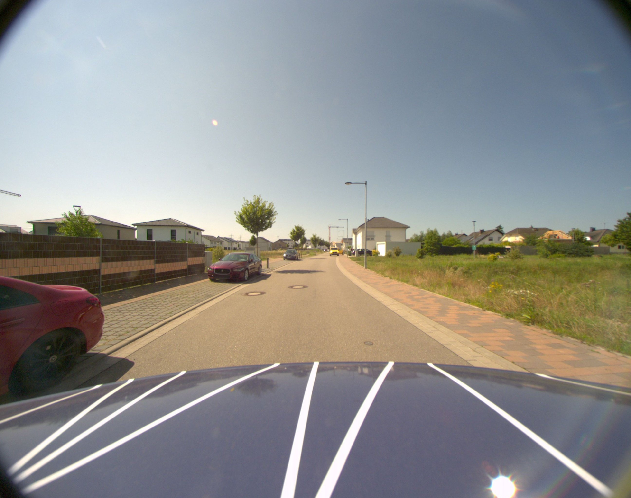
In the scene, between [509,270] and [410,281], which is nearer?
[410,281]

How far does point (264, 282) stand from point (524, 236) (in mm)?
75719

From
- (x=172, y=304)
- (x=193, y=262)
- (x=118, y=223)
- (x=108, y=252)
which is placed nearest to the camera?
(x=172, y=304)

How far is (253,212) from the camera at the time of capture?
16.1 m

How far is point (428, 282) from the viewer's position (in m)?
8.64

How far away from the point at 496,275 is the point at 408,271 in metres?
9.94

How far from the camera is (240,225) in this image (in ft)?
55.6

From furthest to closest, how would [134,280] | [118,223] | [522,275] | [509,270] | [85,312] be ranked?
1. [118,223]
2. [509,270]
3. [522,275]
4. [134,280]
5. [85,312]

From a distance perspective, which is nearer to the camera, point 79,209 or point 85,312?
point 85,312

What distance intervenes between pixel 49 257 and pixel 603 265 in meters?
35.9

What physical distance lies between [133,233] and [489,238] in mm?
104478

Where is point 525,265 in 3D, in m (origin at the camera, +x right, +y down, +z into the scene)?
(17.93, 1.17, 19.01)

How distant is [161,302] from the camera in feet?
23.0

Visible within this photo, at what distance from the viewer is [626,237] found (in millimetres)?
26964

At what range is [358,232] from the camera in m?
52.6

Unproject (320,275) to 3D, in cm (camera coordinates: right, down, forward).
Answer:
(23, 154, 1410)

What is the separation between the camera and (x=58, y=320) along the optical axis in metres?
2.71

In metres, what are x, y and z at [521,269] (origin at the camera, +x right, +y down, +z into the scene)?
(16.55, 1.46, 17.91)

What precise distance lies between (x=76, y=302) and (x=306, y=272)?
43.8 ft

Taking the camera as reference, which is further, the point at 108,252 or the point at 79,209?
the point at 79,209

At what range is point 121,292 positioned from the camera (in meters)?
8.12

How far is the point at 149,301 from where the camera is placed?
7.18 meters

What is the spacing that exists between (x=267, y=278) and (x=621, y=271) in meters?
29.8
